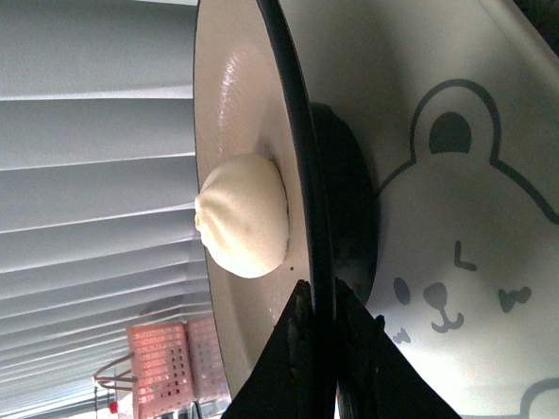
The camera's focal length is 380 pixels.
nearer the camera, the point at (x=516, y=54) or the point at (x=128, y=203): The point at (x=516, y=54)
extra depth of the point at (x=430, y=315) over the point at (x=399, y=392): 6.5 centimetres
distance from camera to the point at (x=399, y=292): 14.1 centimetres
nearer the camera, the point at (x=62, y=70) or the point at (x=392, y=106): The point at (x=392, y=106)
